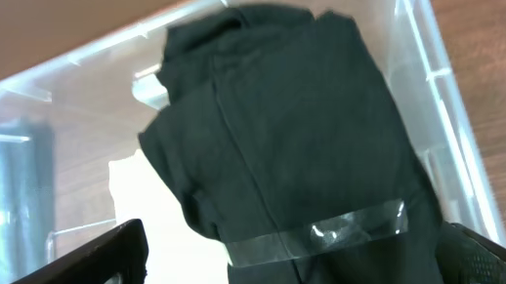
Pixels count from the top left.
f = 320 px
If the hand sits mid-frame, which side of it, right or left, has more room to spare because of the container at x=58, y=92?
Right
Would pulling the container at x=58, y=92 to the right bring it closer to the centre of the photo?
Yes
